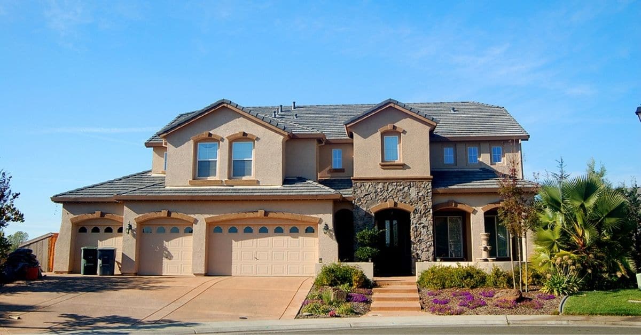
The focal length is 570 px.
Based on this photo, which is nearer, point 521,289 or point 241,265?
point 521,289

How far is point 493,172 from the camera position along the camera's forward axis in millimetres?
24812

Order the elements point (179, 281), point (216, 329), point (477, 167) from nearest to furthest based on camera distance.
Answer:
point (216, 329) < point (179, 281) < point (477, 167)

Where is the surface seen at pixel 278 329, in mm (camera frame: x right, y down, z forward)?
(-1039, 4032, 14211)

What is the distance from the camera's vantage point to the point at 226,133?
78.3 ft

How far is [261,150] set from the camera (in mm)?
23641

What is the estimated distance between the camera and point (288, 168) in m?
24.7

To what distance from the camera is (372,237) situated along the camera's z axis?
2173 centimetres

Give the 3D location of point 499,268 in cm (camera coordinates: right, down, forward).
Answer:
(601, 338, 1923)

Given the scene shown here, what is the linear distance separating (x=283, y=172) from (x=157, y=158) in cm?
661

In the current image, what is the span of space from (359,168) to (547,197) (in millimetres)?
7252

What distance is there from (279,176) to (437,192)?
6425mm

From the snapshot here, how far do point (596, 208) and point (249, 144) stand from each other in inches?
519

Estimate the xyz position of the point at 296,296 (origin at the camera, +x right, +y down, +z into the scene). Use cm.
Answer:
(-76, 410, 1822)

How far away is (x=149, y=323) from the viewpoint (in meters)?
14.8

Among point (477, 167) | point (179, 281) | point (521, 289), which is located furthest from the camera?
point (477, 167)

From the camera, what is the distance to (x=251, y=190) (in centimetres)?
2297

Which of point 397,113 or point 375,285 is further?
point 397,113

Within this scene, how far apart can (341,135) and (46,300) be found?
13.9m

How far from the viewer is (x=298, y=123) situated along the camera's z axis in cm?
2786

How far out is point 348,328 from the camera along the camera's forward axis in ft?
47.1

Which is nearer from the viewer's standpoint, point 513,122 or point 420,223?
point 420,223

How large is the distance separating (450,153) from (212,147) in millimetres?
10593
